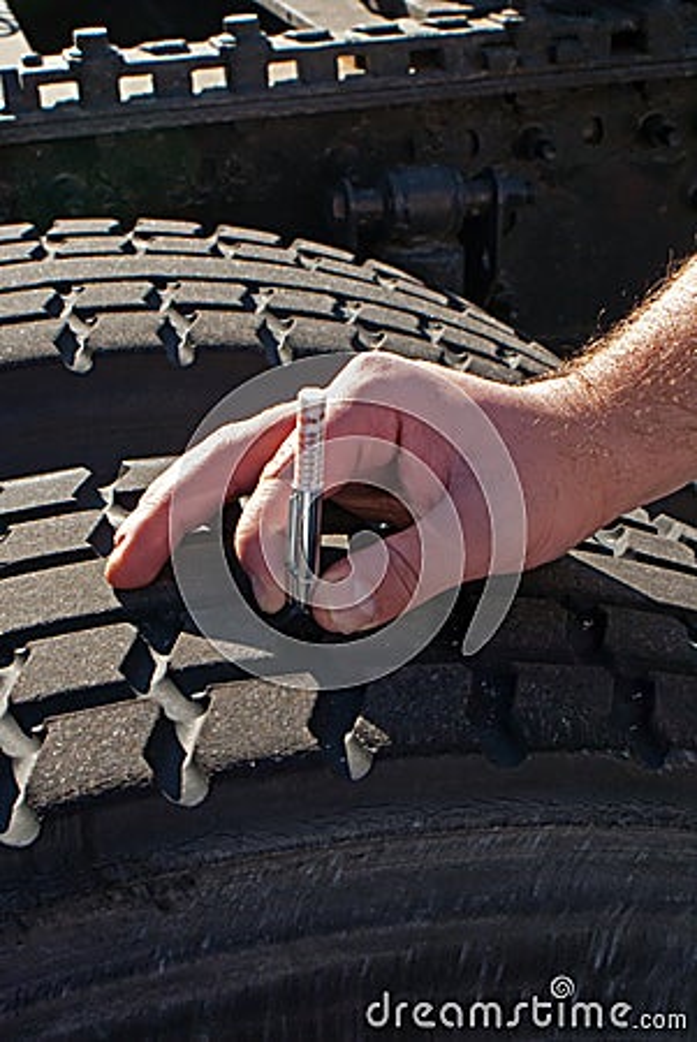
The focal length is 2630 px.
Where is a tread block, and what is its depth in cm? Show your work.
Location: (93, 753)
Opposite edges: (28, 793), (158, 714)
Size in the image = √((158 - 28)² + (793 - 714)²) = 152 px
Actual size ≈ 5.4 cm
Depth = focal length × actual size / size in the image = 2630 × 5.4 / 152 = 93.4 cm
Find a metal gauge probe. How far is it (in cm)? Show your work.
Location: (306, 496)
Opposite edges: (299, 607), (313, 387)
Size in the image = √((313 - 299)² + (607 - 387)²) = 220 px
Actual size ≈ 8.1 cm
Depth = focal length × actual size / size in the image = 2630 × 8.1 / 220 = 96.8 cm
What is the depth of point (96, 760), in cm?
94.1
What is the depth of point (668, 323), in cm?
114.7
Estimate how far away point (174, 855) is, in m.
0.942
